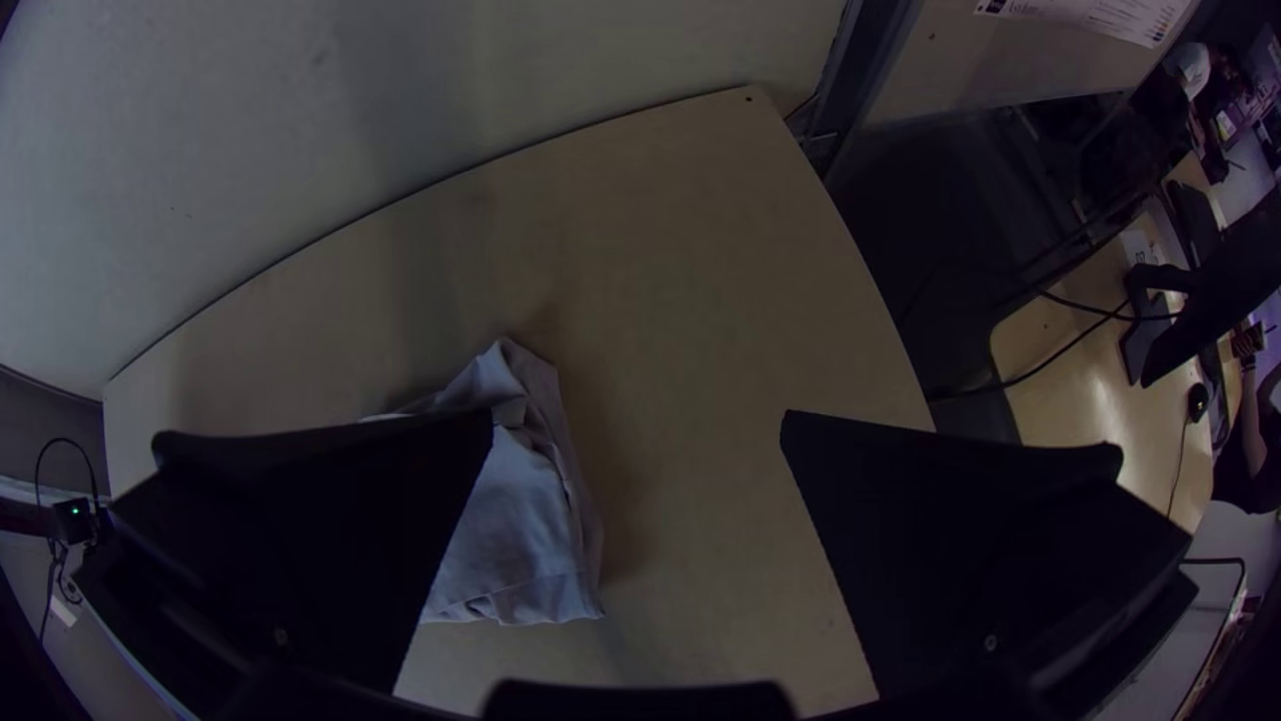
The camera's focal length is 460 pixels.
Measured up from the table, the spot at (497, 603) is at 3 cm.
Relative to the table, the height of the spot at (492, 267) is 0 cm.
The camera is 36 cm above the table.
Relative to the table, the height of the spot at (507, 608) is 3 cm.
